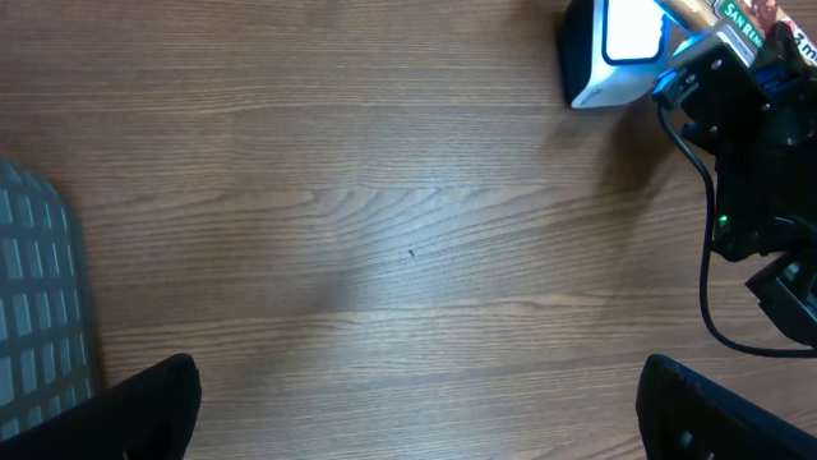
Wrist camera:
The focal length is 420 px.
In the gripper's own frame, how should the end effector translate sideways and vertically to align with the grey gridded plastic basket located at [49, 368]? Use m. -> The gripper should go 0.25 m to the left and 0.14 m down.
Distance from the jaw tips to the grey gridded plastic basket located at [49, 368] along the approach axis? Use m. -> 0.14 m forward.
